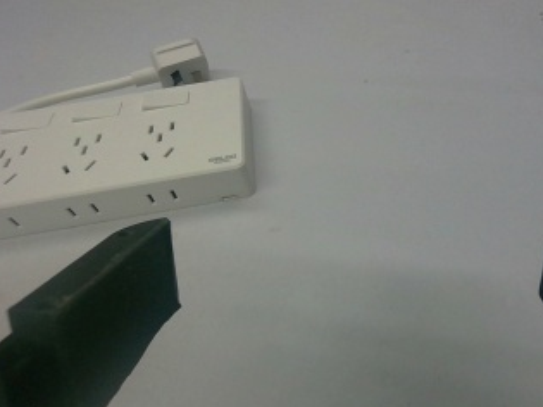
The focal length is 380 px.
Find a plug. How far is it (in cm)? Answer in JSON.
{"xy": [178, 57], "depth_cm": 26.1}
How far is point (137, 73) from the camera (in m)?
0.265
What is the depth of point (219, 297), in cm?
18.2
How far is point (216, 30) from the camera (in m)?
0.351
